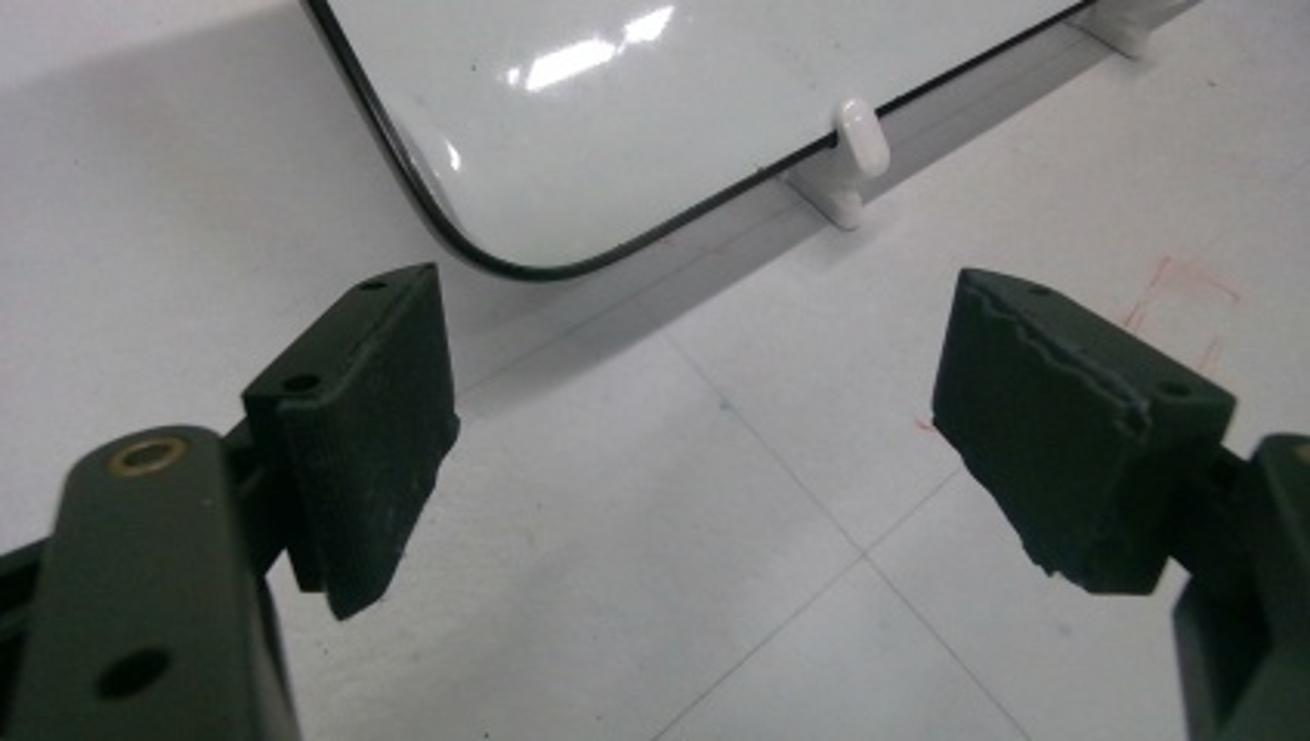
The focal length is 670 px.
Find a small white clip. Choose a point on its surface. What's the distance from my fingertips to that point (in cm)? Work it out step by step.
Where the fingertips would meet: at (684, 341), depth ≈ 10.8 cm
Small white clip: at (848, 165), depth ≈ 19.3 cm
Forward = object depth − fingertip depth = 19.3 − 10.8 = 8.5 cm
Right of the fingertips ≈ 5.1 cm
Down from the fingertips ≈ -5.5 cm
Straight-line distance = √(forward² + right² + down²) = √(8.5² + 5.1² + (-5.5)²) = 11.3 cm
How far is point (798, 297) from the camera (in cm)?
19.9
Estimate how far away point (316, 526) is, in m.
0.07
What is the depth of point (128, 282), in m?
0.18
